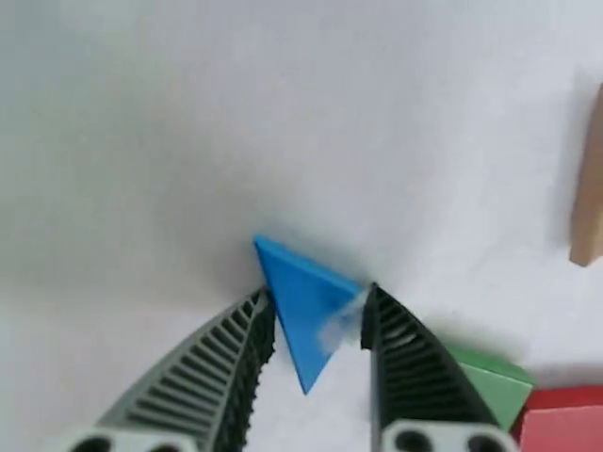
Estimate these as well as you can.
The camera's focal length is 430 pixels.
Would you say point (503, 72) or point (122, 434) is farther from the camera?
(a) point (503, 72)
(b) point (122, 434)
a
From where this photo was taken, how far away is the green square near (490, 386)?
(a) 468 millimeters
(b) 129 millimeters
(c) 68 millimeters
(d) 246 millimeters
b
Would the small light blue triangle near (301, 297) be farther from the viewpoint than point (313, 31)?
(a) Yes
(b) No
a
How far from the camera would you say point (497, 161) is?
(a) 55 millimeters
(b) 113 millimeters
b
How far back from the lens is point (424, 287)?
(a) 126 millimeters
(b) 265 millimeters
(c) 1181 millimeters
(d) 560 millimeters
a
What's the depth to point (398, 91)?
(a) 215 millimeters
(b) 106 millimeters
b
Distance of point (311, 187) from camera < 200 millimeters?
(a) Yes
(b) No
a
